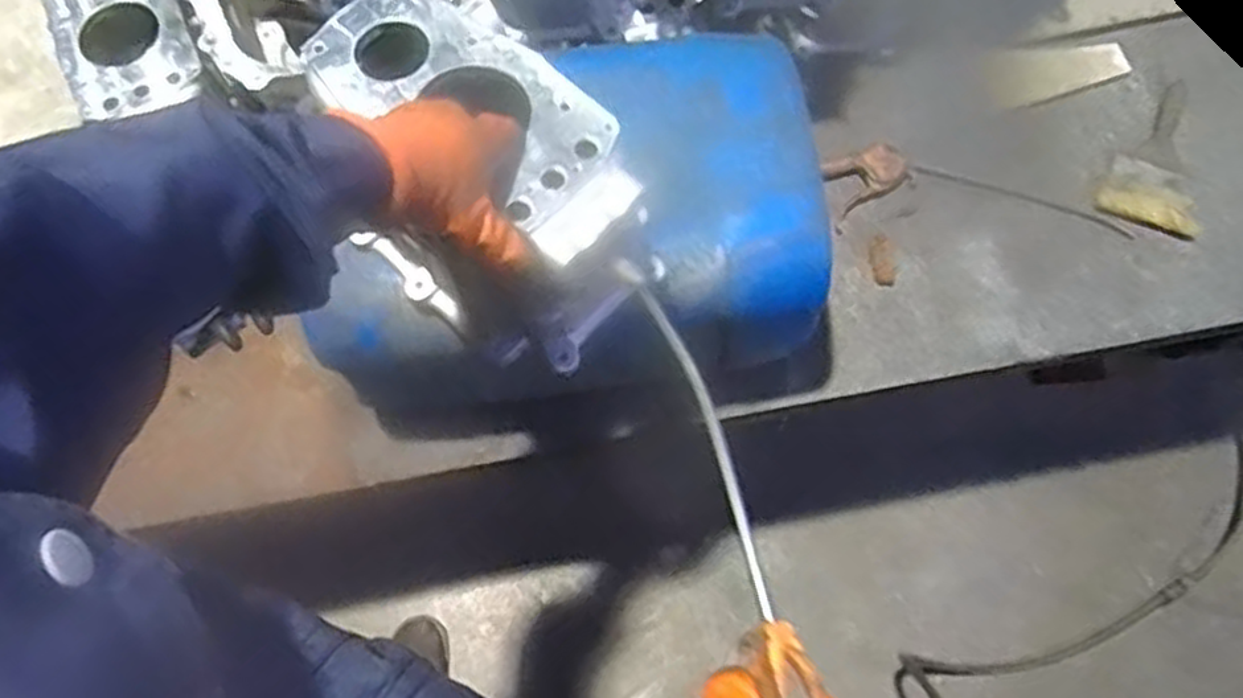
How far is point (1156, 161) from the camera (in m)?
1.01
